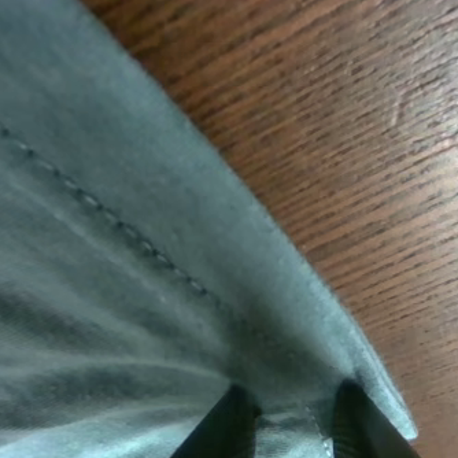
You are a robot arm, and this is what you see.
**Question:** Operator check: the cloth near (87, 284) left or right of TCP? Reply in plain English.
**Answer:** Left.

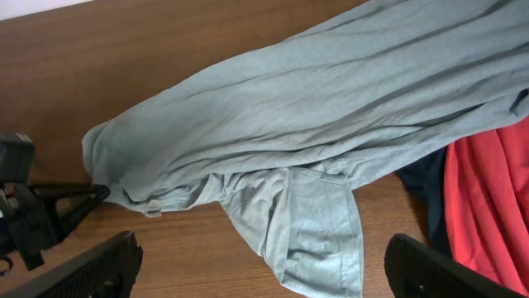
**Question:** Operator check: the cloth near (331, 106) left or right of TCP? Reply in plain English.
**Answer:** Right.

